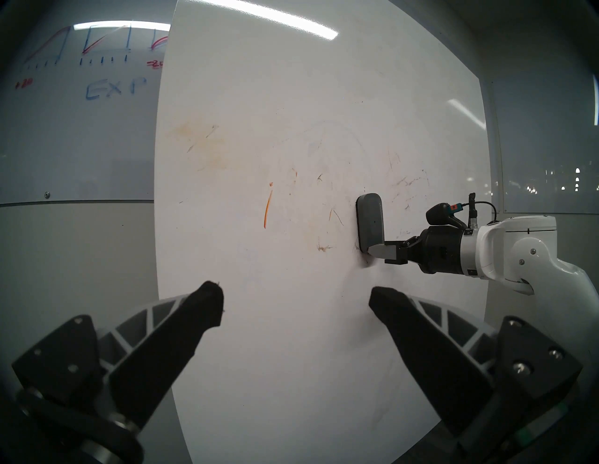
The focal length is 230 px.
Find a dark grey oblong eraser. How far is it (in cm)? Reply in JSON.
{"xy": [369, 205], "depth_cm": 44.7}
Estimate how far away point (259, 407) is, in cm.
36.1
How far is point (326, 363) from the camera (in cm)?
43.7
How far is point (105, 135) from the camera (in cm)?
43.6
